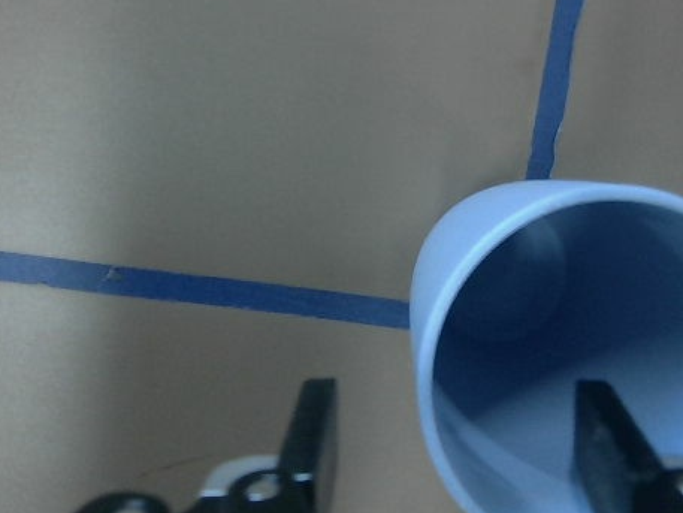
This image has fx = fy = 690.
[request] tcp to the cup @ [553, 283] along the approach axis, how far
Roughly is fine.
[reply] 9 centimeters
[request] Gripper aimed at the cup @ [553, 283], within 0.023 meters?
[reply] no
